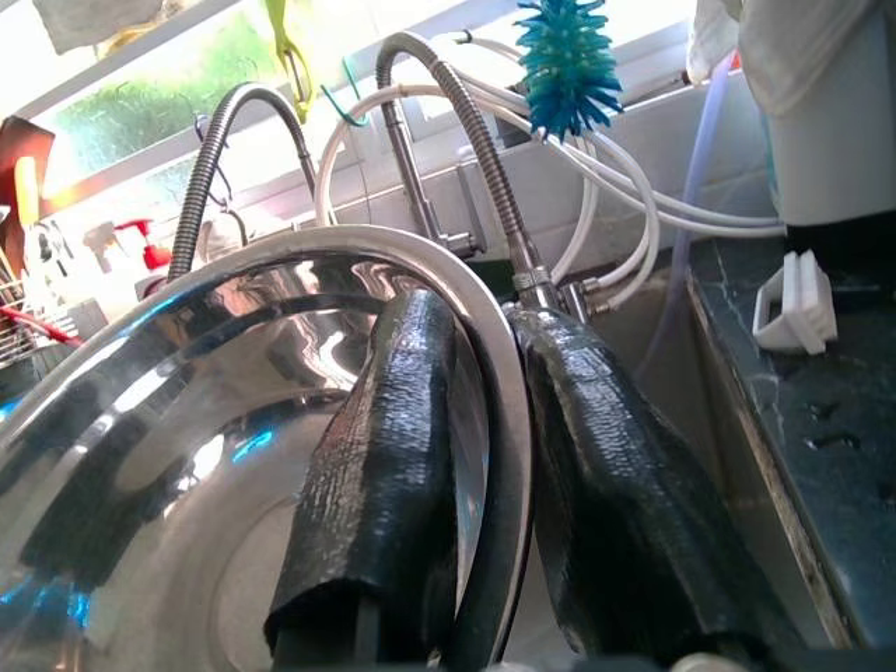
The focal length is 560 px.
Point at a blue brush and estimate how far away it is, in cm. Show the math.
Position in the image: (570, 77)
Edge pixels: (526, 74), (610, 58)
Span in the image = √((610 - 526)² + (74 - 58)²) = 86 px
True span ≈ 4.8 cm
Depth = focal length · true span / span in the image = 560 · 4.8 / 86 = 31.3 cm
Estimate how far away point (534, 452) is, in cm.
7.6
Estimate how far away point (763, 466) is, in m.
0.209
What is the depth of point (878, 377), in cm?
22.0
